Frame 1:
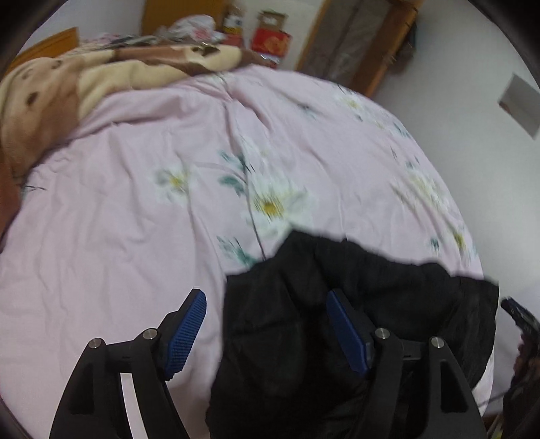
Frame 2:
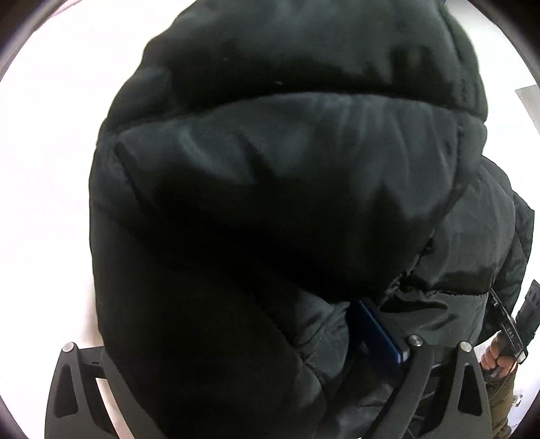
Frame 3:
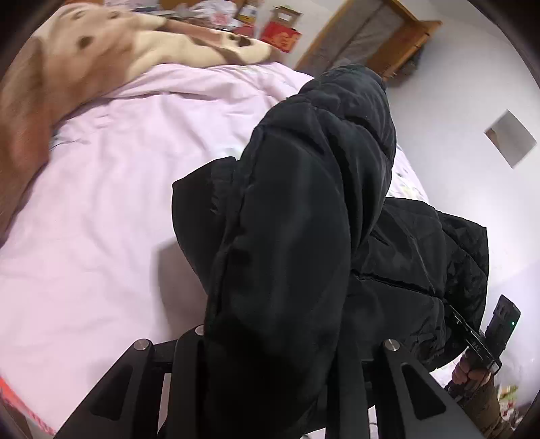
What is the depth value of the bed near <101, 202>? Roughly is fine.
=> 8in
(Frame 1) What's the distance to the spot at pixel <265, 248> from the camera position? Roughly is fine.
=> 12in
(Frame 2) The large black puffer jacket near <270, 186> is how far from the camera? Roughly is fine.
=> 3in
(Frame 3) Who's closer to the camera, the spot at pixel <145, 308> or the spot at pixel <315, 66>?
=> the spot at pixel <145, 308>
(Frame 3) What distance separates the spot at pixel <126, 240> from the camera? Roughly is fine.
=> 8in
